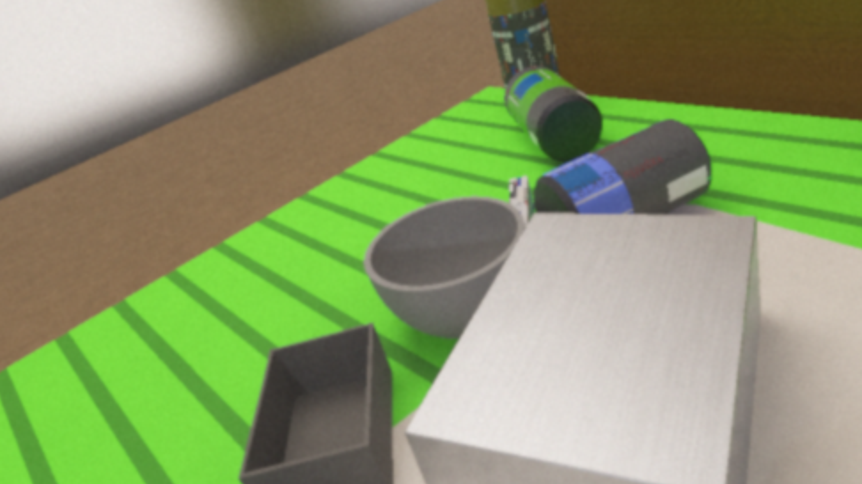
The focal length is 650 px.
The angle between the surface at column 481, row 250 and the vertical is 29°.
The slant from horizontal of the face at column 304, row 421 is 0°.
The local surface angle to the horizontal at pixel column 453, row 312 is 77°.
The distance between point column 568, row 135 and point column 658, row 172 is 6 in.
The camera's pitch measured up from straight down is 60°.
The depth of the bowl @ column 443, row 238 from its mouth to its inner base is 2 in.
